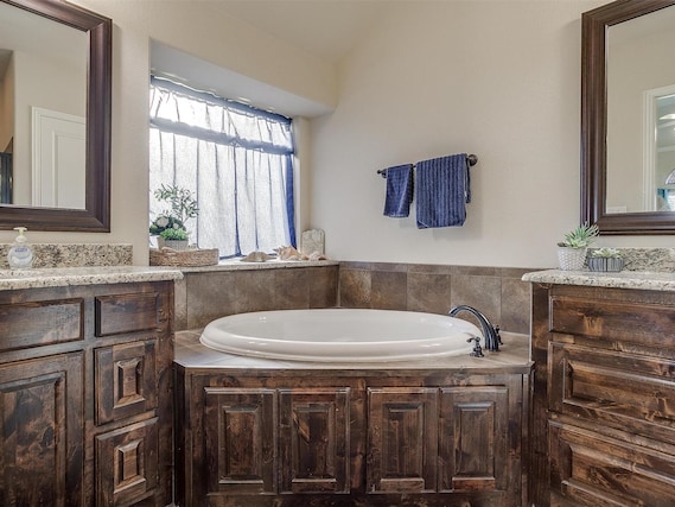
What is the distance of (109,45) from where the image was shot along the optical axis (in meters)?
1.97

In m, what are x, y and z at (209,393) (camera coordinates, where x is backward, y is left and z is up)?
(-1.58, 0.50, -0.54)

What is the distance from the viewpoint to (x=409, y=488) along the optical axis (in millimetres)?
1583

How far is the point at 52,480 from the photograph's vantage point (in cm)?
132

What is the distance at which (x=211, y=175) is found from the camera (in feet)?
9.17

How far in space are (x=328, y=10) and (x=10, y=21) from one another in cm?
176

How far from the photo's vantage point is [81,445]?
1.38 metres

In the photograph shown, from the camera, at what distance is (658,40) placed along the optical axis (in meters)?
1.89

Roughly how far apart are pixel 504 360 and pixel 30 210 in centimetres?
210

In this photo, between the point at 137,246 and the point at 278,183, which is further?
the point at 278,183

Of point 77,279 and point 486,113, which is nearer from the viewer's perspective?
point 77,279

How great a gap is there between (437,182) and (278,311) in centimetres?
125

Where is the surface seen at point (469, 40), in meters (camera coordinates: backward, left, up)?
(-2.48, -0.79, 1.27)

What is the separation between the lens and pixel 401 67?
280 cm

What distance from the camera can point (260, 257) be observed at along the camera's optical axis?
2.78 m

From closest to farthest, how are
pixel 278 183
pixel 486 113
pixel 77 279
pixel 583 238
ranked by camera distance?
1. pixel 77 279
2. pixel 583 238
3. pixel 486 113
4. pixel 278 183

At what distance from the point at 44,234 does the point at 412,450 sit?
180 centimetres

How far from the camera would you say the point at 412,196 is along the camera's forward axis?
106 inches

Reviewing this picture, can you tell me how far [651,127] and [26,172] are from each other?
278 centimetres

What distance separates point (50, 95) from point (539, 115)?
7.85ft

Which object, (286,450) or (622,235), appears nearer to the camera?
(286,450)

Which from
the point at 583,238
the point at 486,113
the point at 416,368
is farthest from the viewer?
the point at 486,113

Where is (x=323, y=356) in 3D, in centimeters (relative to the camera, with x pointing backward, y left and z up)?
(-162, 6, -41)
